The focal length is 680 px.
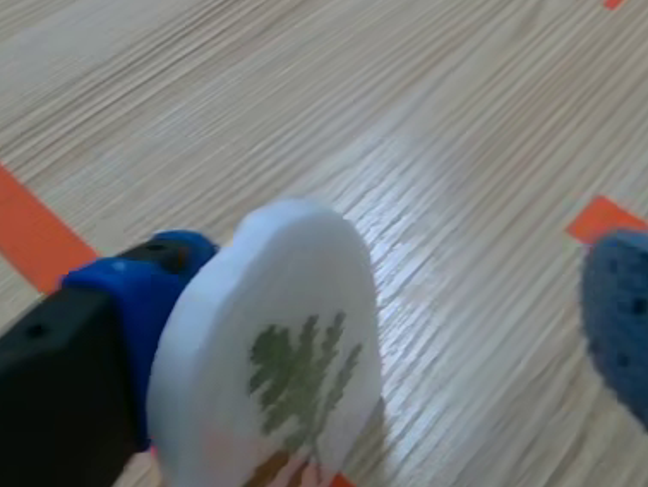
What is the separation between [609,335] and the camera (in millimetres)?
120

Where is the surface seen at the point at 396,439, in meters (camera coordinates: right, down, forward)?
(0.018, 0.048, 0.164)

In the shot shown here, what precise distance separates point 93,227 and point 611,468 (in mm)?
163

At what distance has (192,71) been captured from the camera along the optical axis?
0.259 metres

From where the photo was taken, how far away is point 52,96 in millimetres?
258

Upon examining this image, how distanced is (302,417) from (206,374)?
38 mm

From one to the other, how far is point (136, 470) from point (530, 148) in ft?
0.498

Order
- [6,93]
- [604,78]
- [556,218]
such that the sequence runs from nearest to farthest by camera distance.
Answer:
1. [556,218]
2. [604,78]
3. [6,93]

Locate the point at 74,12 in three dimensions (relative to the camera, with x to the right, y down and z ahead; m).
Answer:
(-0.108, -0.100, 0.292)

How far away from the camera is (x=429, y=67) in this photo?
248 millimetres

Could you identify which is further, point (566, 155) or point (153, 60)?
point (153, 60)

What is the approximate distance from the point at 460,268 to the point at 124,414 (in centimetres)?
11.6

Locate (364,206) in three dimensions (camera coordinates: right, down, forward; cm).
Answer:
(1.3, -1.1, 21.0)

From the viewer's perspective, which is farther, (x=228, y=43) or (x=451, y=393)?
(x=228, y=43)

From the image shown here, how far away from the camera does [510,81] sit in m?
0.240

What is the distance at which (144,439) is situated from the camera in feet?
0.350

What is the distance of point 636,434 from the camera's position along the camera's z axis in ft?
0.519

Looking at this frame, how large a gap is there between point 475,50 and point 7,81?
18.2cm

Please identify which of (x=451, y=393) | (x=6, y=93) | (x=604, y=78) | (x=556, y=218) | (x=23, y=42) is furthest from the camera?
(x=23, y=42)

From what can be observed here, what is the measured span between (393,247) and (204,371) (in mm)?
117

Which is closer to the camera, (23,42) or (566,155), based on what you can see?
(566,155)

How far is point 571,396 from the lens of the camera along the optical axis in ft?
0.543

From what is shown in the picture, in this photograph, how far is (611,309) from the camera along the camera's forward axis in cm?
11.8
